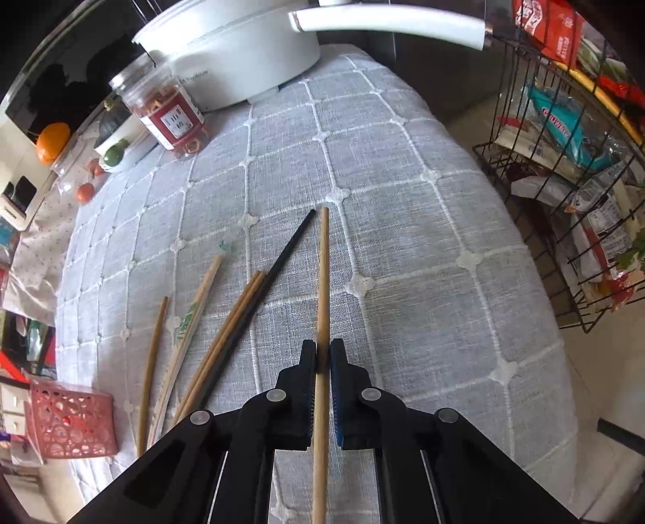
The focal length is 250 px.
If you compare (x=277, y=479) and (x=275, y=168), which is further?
(x=275, y=168)

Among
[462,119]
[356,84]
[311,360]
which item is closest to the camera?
[311,360]

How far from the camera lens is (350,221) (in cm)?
16.1

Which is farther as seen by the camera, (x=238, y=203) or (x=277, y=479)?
(x=238, y=203)

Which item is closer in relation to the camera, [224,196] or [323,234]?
[323,234]

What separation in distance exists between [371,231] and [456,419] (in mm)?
121

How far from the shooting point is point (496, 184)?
268 millimetres

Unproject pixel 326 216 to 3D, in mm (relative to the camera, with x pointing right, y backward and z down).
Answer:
(1, -158, -44)

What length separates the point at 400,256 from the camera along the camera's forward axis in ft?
0.478

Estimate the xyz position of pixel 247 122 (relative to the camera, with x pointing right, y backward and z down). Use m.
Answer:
(-0.086, -0.226, -0.181)

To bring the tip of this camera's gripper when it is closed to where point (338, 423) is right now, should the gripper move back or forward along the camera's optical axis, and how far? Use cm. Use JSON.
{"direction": "back", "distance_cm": 5.5}

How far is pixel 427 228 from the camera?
0.147 m

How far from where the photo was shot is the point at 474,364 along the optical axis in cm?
11.4

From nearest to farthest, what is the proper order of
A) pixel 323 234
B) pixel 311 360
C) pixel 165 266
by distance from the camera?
pixel 311 360
pixel 323 234
pixel 165 266

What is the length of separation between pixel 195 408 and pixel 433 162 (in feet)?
0.817

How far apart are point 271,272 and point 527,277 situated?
0.169m

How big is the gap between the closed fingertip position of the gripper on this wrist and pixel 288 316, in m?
0.035

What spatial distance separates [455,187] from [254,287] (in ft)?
0.513

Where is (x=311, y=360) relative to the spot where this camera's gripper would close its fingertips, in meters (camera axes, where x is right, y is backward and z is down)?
(-0.007, 0.025, -0.003)

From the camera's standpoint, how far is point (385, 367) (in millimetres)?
127

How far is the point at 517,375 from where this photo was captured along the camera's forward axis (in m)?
0.102

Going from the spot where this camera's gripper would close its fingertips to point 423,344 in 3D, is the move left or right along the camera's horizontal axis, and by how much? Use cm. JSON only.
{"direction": "right", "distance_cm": 5.3}

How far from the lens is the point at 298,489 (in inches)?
4.37

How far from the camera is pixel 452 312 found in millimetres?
127

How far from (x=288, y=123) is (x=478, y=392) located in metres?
0.272

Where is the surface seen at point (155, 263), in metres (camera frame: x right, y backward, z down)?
(-0.157, -0.191, -0.019)

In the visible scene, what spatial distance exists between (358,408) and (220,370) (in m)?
0.106
